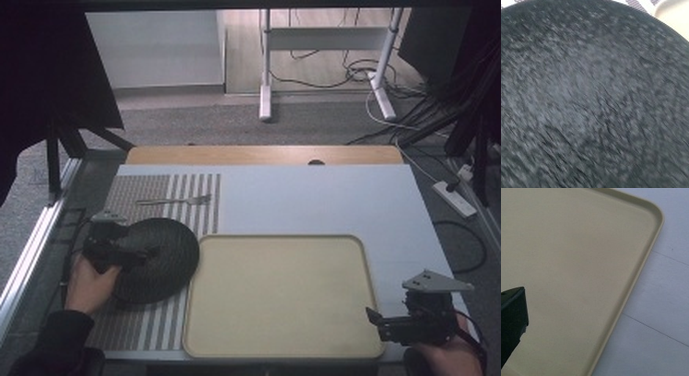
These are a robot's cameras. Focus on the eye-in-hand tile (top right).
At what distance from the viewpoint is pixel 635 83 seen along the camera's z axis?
0.573 feet

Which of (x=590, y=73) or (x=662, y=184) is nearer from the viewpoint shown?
(x=662, y=184)

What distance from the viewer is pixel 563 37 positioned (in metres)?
0.173

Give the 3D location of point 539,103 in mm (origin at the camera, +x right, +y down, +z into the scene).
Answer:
(-37, 6, 156)

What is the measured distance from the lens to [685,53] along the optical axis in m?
0.182

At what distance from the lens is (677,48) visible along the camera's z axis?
0.600ft

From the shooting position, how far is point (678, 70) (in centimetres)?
17.9

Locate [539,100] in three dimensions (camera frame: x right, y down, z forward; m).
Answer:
(-0.037, 0.004, 0.157)

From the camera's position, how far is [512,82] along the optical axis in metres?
0.155

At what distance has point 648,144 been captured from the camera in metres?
0.160

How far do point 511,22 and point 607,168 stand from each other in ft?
0.387

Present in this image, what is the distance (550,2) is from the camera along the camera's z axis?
0.171 m

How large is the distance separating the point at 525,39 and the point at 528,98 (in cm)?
4.3

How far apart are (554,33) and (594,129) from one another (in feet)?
0.247

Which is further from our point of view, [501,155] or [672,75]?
[672,75]

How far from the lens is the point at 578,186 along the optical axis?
0.468 feet

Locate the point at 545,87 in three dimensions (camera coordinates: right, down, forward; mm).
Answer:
(-34, -4, 161)

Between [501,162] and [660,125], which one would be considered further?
[660,125]

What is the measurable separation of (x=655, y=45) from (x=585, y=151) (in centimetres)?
9.6

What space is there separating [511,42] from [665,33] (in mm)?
116
